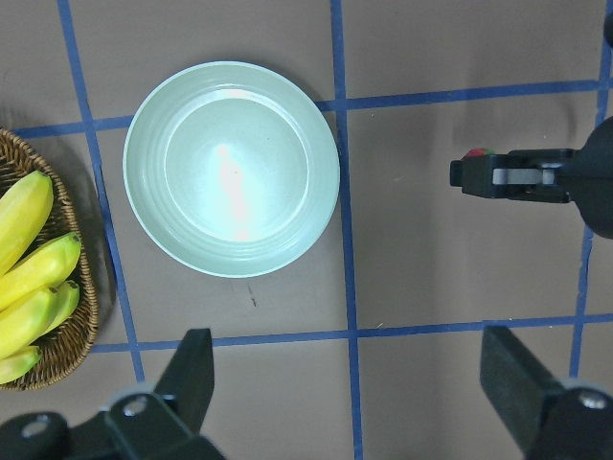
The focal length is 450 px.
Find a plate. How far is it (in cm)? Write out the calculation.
Location: (231, 155)
Opposite edges: (231, 61), (231, 277)
Span in the image = 277 - 61 = 216 px
Actual span ≈ 19.5 cm
Distance from the camera = focal length × actual span / span in the image = 450 × 19.5 / 216 = 40.6 cm
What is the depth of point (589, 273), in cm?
45.5
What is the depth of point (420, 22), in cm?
39.1
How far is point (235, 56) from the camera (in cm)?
40.0
